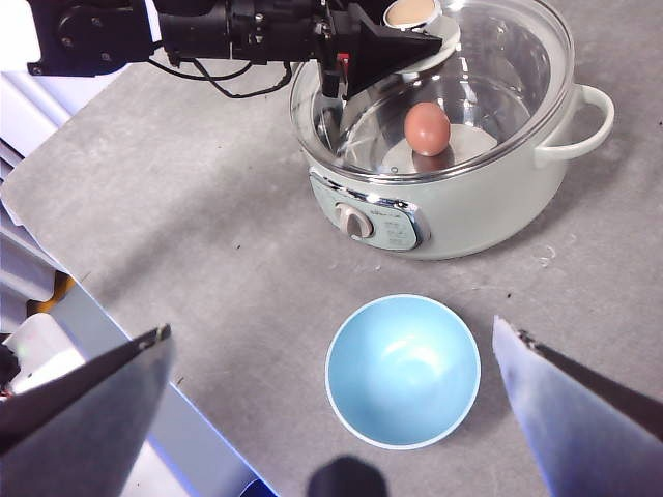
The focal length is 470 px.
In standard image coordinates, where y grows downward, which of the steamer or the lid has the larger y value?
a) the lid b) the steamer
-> b
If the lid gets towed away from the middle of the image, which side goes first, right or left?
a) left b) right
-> b
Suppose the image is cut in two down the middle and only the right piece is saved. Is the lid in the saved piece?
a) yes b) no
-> a
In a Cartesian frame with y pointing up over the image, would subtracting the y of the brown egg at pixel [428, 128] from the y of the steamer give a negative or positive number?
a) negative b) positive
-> a
